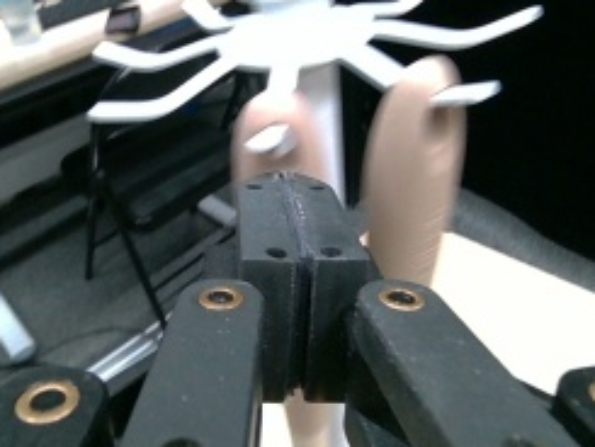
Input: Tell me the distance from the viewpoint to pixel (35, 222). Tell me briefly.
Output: Around 1.82 m.
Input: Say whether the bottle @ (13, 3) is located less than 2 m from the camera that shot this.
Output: yep
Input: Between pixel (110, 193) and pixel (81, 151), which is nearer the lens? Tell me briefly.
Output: Pixel (110, 193), by the look of it.
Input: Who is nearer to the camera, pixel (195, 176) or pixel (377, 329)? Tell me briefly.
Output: pixel (377, 329)
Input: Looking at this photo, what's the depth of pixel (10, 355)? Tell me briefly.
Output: 1.33 m, roughly.
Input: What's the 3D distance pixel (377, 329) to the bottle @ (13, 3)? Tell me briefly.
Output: Just about 1.26 m.
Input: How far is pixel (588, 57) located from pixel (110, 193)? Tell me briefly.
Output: Straight line: 1.08 m.
